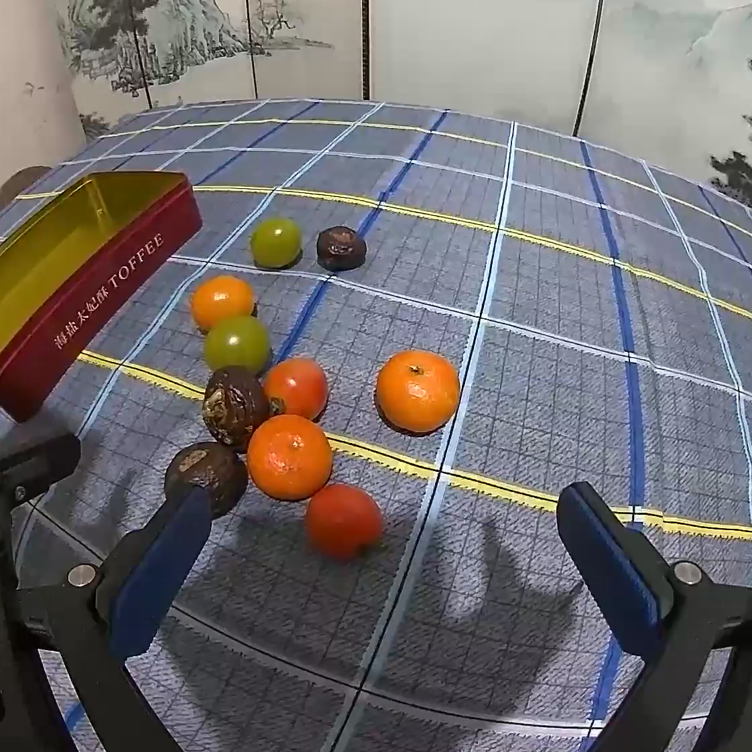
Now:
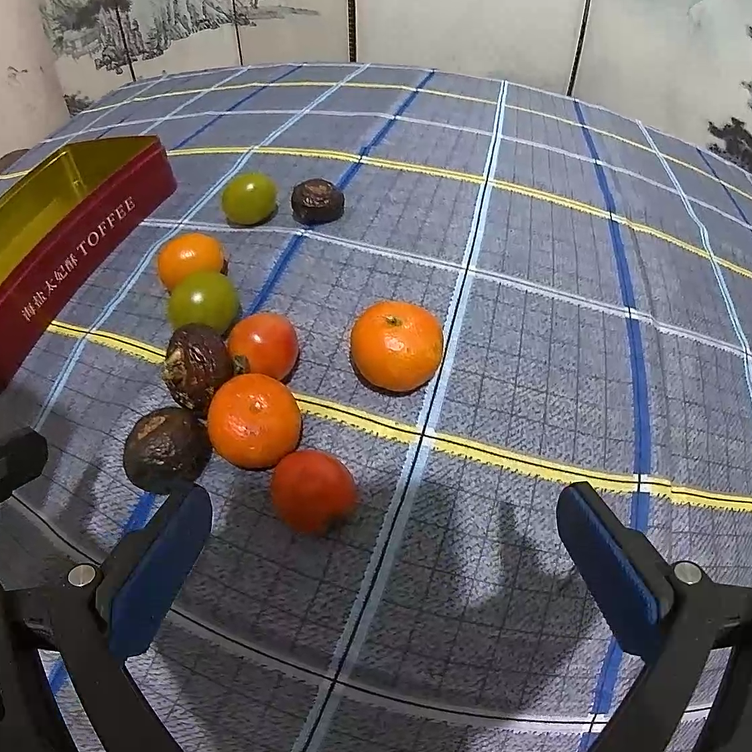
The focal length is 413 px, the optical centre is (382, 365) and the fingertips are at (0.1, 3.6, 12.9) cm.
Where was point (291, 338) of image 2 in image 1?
[322, 382]
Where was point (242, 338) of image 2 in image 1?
[278, 382]
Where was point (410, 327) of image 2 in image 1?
[431, 375]
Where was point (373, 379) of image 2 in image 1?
[396, 421]
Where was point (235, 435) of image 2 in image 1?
[275, 471]
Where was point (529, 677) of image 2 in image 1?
[533, 686]
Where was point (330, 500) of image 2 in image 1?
[357, 529]
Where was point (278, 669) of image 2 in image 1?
[308, 680]
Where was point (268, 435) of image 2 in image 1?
[304, 471]
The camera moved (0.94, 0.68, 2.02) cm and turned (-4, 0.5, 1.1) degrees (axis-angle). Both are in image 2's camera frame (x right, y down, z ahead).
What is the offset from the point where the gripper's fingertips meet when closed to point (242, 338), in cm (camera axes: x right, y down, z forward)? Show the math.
Same point in image 1: (278, 382)
Lens distortion: too large to triangulate
Depth: about 17.0 cm
Right of the camera: about -6.0 cm
Down from the camera: about -1.1 cm
From the fingertips = (right, down, depth) - fingertips = (-6.0, -1.1, 17.0) - (0.1, 3.6, 12.9) = (-6.1, -4.7, 4.1) cm
Is that point where the fingertips would close? no
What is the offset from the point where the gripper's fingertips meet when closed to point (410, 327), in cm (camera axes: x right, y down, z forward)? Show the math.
Same point in image 1: (431, 375)
Lens distortion: small
With the camera's turn undone = (431, 375) rotated by (4, -0.5, -1.1) degrees = (427, 345)
Parallax in y = 345 - 327 = 18 px
Pixels from centre = 345 - 365 = -20 px
Depth = (focal length * move down - pixels from centre * move ahead) / parallax = (413 * 0.68 - (-20) * 2.02) / 18 = (280.84 - (-40.4)) / 18 = 321.24 / 18 = 17.8 cm
Right of the camera = (x - centre x) * depth / focal length = (410 - 382) * 17.8 / 413 = 1.2 cm
Down from the camera = (y - centre y) * depth / focal length = (327 - 365) * 17.8 / 413 = -1.6 cm
From the fingertips = (right, down, depth) - fingertips = (1.2, -1.6, 17.8) - (0.1, 3.6, 12.9) = (1.1, -5.2, 4.9) cm
Is that point where the fingertips would close? no
